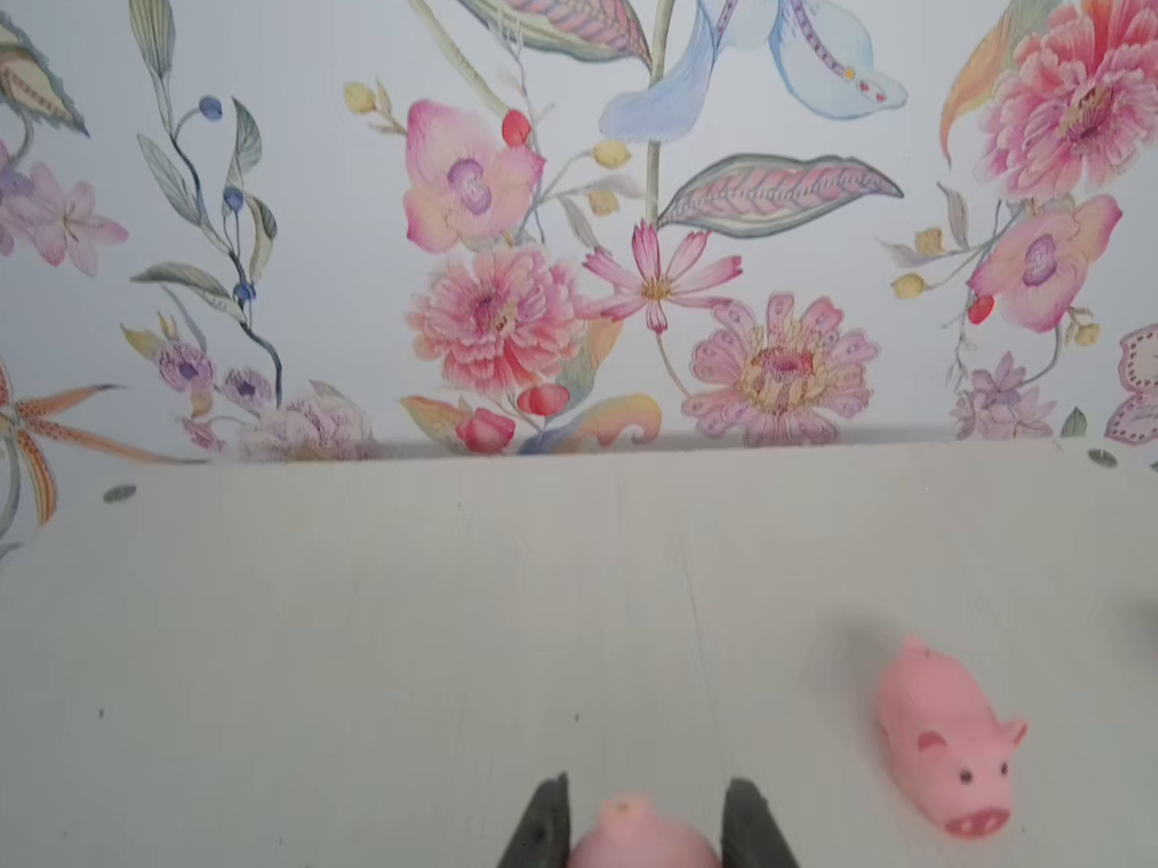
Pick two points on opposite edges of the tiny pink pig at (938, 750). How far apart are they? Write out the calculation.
Physical size ≈ 3.3 cm
Opposite edges: (903, 791), (985, 697)
Size in the image = √((985 − 903)² + (791 − 697)²) = 125 px
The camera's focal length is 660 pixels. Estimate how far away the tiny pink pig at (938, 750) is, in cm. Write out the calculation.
Distance from the camera = focal length × physical size / size in the image = 660 × 3.3 / 125 = 17.4 cm
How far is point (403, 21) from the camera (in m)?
0.361
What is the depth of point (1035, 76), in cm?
40.5
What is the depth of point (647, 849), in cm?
8.3
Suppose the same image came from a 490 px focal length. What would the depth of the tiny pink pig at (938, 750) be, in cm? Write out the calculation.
Distance from the camera = focal length × physical size / size in the image = 490 × 3.3 / 125 = 12.9 cm
